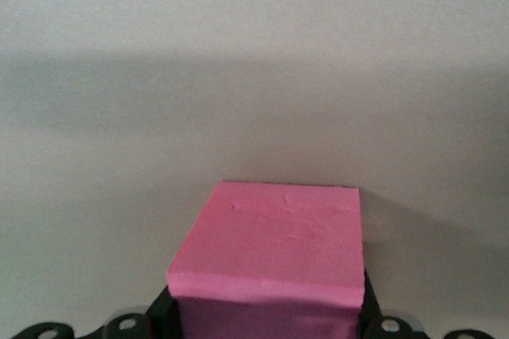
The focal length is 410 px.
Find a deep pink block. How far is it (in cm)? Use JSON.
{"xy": [266, 272], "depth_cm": 12.3}
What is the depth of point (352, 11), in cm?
14.5
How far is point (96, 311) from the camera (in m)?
0.207
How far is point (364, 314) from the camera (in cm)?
12.3
